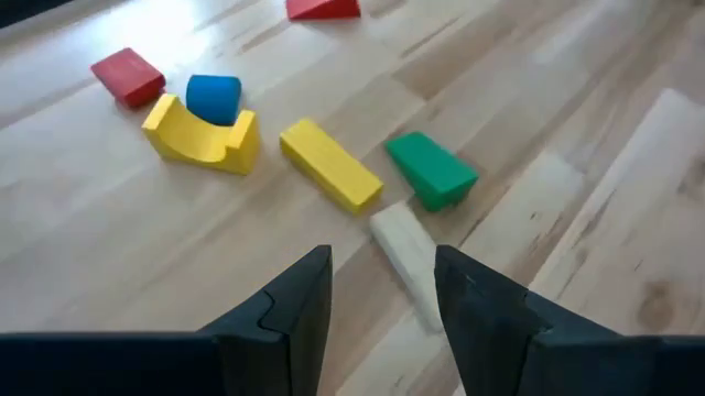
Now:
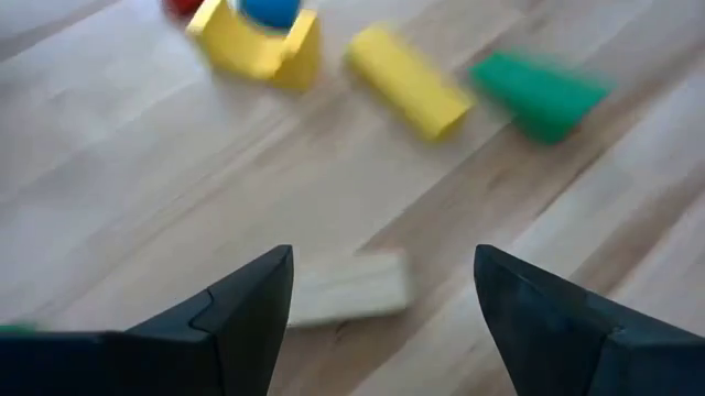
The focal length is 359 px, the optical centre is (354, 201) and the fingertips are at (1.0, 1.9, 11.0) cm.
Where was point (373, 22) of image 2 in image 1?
[303, 118]
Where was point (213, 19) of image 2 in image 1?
[165, 119]
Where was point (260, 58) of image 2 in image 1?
[207, 149]
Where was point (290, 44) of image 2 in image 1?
[233, 138]
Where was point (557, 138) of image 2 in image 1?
[450, 206]
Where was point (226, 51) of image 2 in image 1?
[177, 145]
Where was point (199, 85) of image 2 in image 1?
[152, 171]
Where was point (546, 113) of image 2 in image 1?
[440, 187]
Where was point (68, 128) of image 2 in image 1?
[22, 216]
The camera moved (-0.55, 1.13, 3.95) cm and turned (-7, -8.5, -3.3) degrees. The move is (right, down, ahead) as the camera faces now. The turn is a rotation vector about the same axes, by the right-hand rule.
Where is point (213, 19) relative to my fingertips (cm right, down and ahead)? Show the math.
In image 1: (165, 119)
Lens distortion: small
Without the rotation = (165, 119) rotated by (7, 8.5, 3.3) degrees = (229, 69)
Parallax in y = 69 - 19 = 50 px
Pixels from centre = 69 - 201 = -132 px
Depth = (focal length * move down - pixels from centre * move ahead) / parallax = (359 * 1.13 - (-132) * 3.95) / 50 = (405.67 - (-521.4)) / 50 = 927.07 / 50 = 18.5 cm
Right of the camera ≈ -7.4 cm
Down from the camera ≈ -9.5 cm
Offset = (right, down, depth) - fingertips = (-7.4, -9.5, 18.5) - (1.0, 1.9, 11.0) = (-8.4, -11.4, 7.5) cm
Is that point where the fingertips would close? no
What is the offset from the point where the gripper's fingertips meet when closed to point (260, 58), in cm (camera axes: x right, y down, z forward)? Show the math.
In image 1: (207, 149)
Lens distortion: small
Without the rotation = (207, 149) rotated by (7, 8.5, 3.3) degrees = (267, 100)
Parallax in y = 100 - 58 = 42 px
Pixels from centre = 100 - 201 = -101 px
Depth = (focal length * move down - pixels from centre * move ahead) / parallax = (359 * 1.13 - (-101) * 3.95) / 42 = (405.67 - (-398.95)) / 42 = 804.62 / 42 = 19.2 cm
Right of the camera = (x - centre x) * depth / focal length = (260 - 354) * 19.2 / 359 = -5.0 cm
Down from the camera = (y - centre y) * depth / focal length = (58 - 201) * 19.2 / 359 = -7.6 cm
Offset = (right, down, depth) - fingertips = (-5.0, -7.6, 19.2) - (1.0, 1.9, 11.0) = (-6.0, -9.5, 8.2) cm
Is that point where the fingertips would close? no
